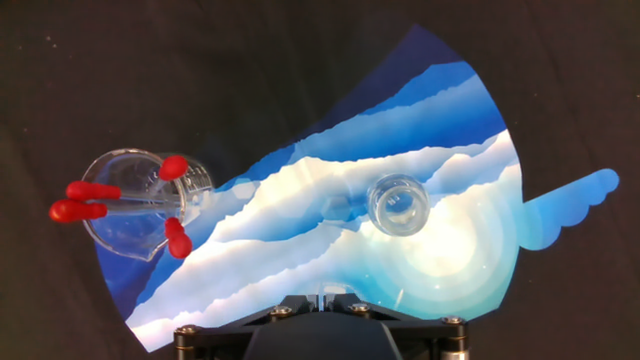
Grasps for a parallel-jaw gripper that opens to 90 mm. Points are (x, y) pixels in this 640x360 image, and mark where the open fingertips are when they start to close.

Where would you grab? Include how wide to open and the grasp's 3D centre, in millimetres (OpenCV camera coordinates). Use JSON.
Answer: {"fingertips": [[352, 217], [447, 199]], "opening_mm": 71, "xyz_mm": [56, 17, 335]}

